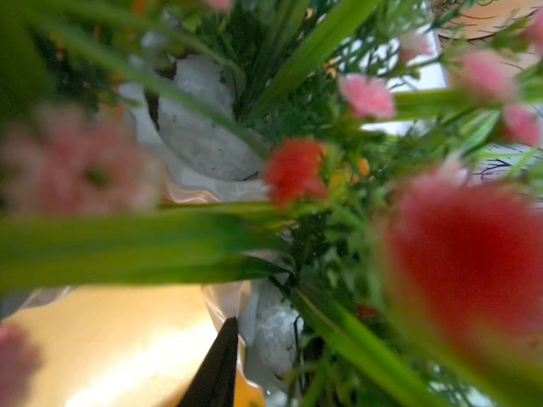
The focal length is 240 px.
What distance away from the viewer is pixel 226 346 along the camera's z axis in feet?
0.255

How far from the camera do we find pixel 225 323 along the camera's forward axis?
0.289 feet

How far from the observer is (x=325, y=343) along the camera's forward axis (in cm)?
7.9

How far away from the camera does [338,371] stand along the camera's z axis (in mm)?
72

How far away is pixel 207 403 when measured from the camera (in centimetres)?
5.9

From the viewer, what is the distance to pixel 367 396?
6.3 centimetres

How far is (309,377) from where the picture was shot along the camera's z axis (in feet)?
0.286

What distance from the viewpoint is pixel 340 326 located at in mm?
77

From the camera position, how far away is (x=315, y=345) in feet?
0.309
